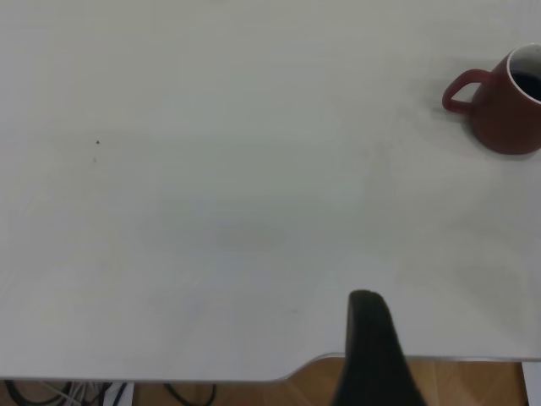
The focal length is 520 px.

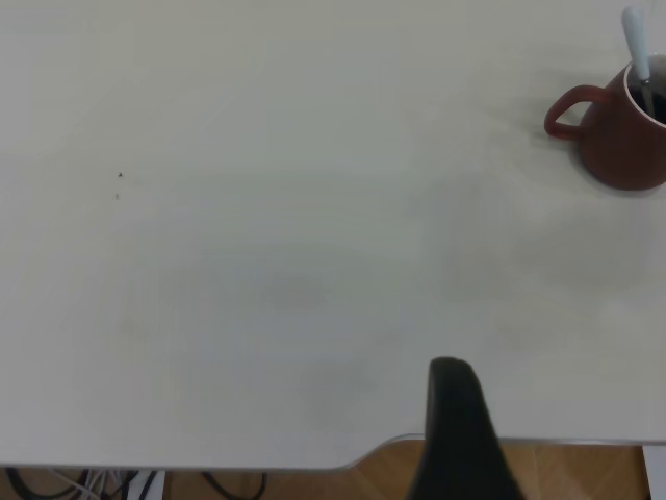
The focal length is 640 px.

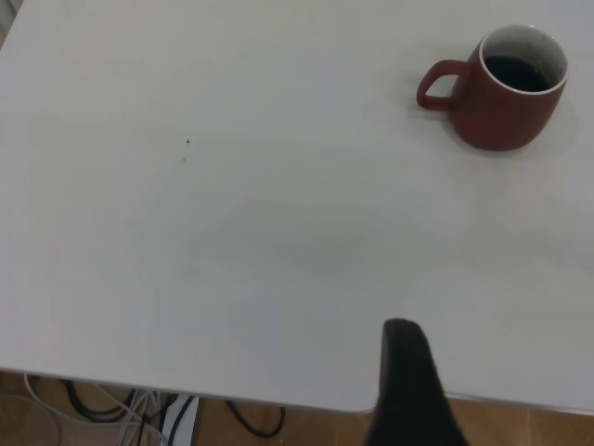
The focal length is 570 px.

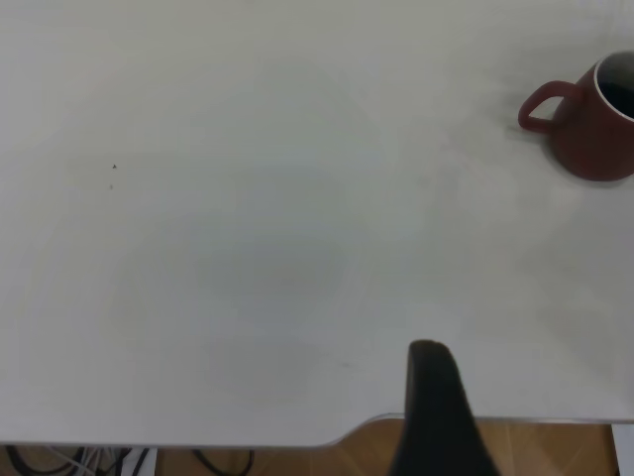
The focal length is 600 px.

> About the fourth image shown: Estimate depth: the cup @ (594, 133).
0.517 m.
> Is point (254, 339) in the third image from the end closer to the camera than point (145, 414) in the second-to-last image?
Yes.
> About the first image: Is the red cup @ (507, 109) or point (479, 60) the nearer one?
The red cup @ (507, 109).
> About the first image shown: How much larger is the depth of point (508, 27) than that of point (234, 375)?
0.206 m.
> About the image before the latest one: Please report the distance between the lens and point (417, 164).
0.547 m.
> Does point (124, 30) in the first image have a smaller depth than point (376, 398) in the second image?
No.
